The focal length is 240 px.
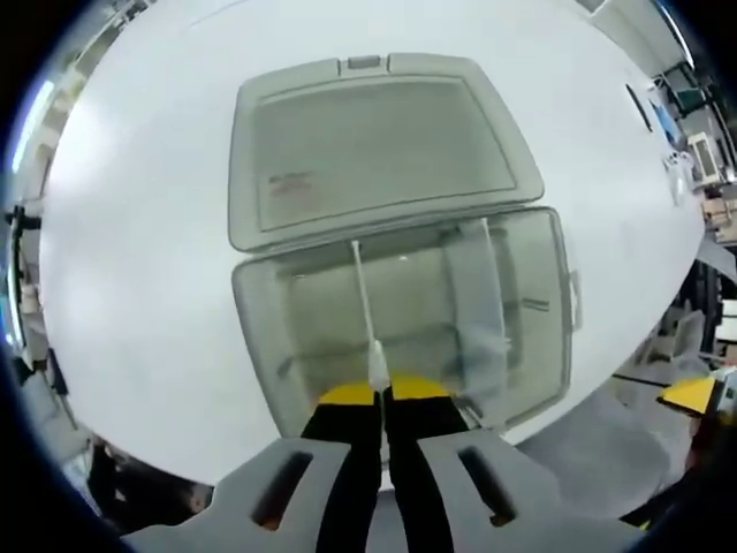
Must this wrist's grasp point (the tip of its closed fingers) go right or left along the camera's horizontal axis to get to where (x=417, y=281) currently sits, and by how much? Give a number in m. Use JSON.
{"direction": "right", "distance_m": 0.025}

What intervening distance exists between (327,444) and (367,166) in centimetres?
12.3

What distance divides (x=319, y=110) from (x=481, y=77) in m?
0.114

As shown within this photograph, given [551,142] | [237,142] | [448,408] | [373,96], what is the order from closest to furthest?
1. [448,408]
2. [237,142]
3. [373,96]
4. [551,142]

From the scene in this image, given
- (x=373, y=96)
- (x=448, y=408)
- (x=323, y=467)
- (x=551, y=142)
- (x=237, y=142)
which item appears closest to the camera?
(x=323, y=467)

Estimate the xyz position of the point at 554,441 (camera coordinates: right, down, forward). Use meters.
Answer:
(0.184, 0.181, 0.156)

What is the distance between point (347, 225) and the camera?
110mm

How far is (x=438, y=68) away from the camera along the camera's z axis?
0.400 feet

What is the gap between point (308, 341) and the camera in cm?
13.8

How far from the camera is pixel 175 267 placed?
5.10 inches

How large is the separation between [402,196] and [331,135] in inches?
2.13

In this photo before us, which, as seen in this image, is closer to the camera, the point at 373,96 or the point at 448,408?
the point at 448,408

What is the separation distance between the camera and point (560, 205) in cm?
15.3

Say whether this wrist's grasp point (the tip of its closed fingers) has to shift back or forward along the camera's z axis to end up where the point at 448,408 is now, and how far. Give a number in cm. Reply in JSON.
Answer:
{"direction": "back", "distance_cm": 5.4}

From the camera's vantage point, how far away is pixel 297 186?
0.370ft

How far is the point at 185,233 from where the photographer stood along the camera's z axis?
0.130 m

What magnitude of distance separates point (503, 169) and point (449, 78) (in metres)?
0.076

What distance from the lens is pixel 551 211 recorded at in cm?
10.4

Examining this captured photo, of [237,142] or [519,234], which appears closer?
[237,142]

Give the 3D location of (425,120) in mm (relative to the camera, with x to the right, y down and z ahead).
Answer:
(29, -91, 128)

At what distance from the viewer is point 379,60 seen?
0.380ft

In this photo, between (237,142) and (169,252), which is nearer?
(237,142)

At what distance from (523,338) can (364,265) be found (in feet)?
0.397

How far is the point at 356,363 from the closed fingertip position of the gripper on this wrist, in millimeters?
20

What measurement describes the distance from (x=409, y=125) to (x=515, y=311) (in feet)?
0.454

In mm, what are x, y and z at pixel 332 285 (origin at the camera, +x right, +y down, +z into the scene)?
(-27, 9, 139)

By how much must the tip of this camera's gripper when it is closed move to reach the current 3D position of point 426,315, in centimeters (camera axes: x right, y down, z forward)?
(3.1, -2.3, 1.9)
